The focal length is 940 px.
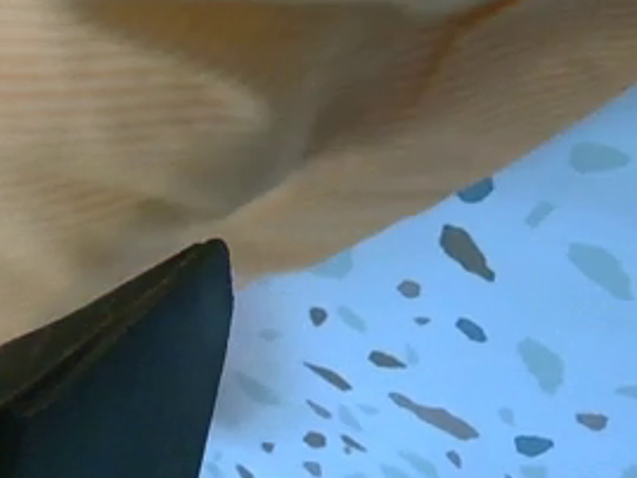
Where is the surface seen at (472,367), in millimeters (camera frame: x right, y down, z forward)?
(45, 37, 272)

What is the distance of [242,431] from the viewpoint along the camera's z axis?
1.267ft

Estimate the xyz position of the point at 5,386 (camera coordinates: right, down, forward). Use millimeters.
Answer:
(-29, 14, 96)

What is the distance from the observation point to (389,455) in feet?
1.102

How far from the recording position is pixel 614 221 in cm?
20.4

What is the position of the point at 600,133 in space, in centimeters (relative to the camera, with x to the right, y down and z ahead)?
(5.9, -2.2, 19.0)

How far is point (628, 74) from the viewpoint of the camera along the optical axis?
156 mm

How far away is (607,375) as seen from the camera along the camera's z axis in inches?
9.53

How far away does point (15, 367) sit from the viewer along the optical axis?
3.99 inches

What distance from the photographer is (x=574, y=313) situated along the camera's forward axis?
0.233m

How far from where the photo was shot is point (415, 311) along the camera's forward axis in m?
0.268

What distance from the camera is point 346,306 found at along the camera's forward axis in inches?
11.28
